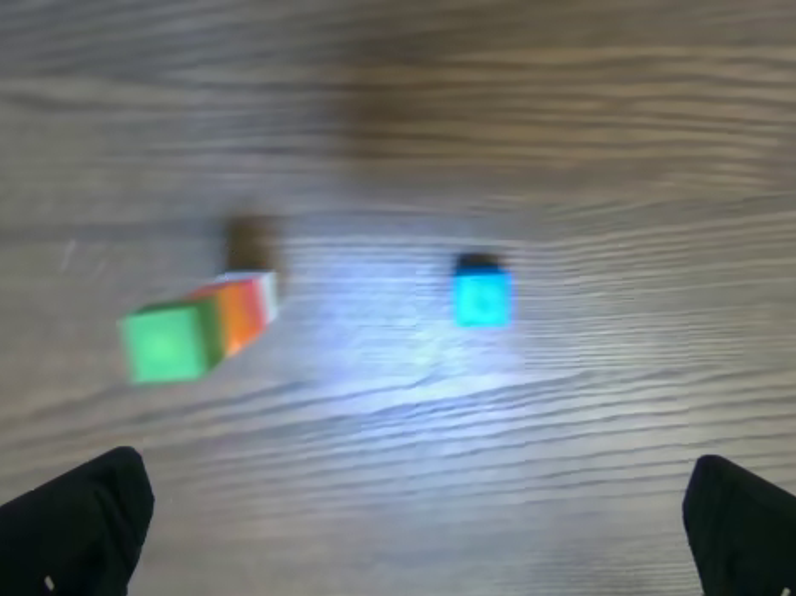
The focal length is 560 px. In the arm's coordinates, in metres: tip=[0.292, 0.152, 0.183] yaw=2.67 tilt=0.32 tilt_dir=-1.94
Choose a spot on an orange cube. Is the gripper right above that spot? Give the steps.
Orange cube: at (236, 314)
Going straight down, the gripper lands at: (432, 302)
Gap right in the picture ~ -0.082 m
Gap up in the picture ~ 0.003 m
Picture right, in the arm's axes = (cos(yaw), sin(yaw)) = (cos(2.67), sin(2.67)) = (-0.891, 0.454)
Picture up, in the arm's axes = (-sin(yaw), cos(yaw)) = (-0.454, -0.891)
Move = gap right * picture right + gap up * picture up = -0.082 * (-0.891, 0.454) + 0.003 * (-0.454, -0.891) = (0.072, -0.040) m
New position = tip + move = (0.292, 0.152) + (0.072, -0.040) = (0.364, 0.112) m
Distance to move = sqrt(0.072**2 + (-0.040)**2) = 0.082 m
Lined up (within 0.02 m)? 0.082 >= 0.02, so no
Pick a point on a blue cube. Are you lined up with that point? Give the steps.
Blue cube: at (479, 293)
Going straight down, the gripper lands at: (432, 302)
Gap right in the picture ~ 0.022 m
Gap up in the picture ~ 0.009 m
Picture right, in the arm's axes = (cos(yaw), sin(yaw)) = (cos(2.67), sin(2.67)) = (-0.891, 0.454)
Picture up, in the arm's axes = (-sin(yaw), cos(yaw)) = (-0.454, -0.891)
Move = gap right * picture right + gap up * picture up = 0.022 * (-0.891, 0.454) + 0.009 * (-0.454, -0.891) = (-0.024, 0.002) m
New position = tip + move = (0.292, 0.152) + (-0.024, 0.002) = (0.268, 0.154) m
Distance to move = sqrt((-0.024)**2 + 0.002**2) = 0.024 m
Lined up (within 0.02 m)? 0.024 >= 0.02, so no
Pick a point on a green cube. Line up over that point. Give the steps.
Green cube: at (164, 341)
Going straight down, the gripper lands at: (432, 302)
Gap right in the picture ~ -0.094 m
Gap up in the picture ~ 0.000 m
Picture right, in the arm's axes = (cos(yaw), sin(yaw)) = (cos(2.67), sin(2.67)) = (-0.891, 0.454)
Picture up, in the arm's axes = (-sin(yaw), cos(yaw)) = (-0.454, -0.891)
Move = gap right * picture right + gap up * picture up = -0.094 * (-0.891, 0.454) + 0.000 * (-0.454, -0.891) = (0.084, -0.043) m
New position = tip + move = (0.292, 0.152) + (0.084, -0.043) = (0.376, 0.109) m
Distance to move = sqrt(0.084**2 + (-0.043)**2) = 0.094 m
Lined up already (within 0.02 m)? 0.094 >= 0.02, so no
